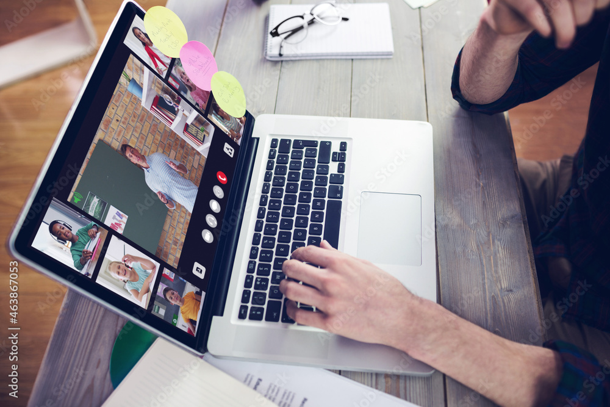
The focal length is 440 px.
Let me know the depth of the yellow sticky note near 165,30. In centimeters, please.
56 cm
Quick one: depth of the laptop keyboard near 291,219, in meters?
0.61 m
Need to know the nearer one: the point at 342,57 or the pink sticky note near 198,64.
the pink sticky note near 198,64
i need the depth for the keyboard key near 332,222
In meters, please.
0.61 m
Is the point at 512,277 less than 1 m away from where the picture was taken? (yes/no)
yes
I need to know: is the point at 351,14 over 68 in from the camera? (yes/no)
no
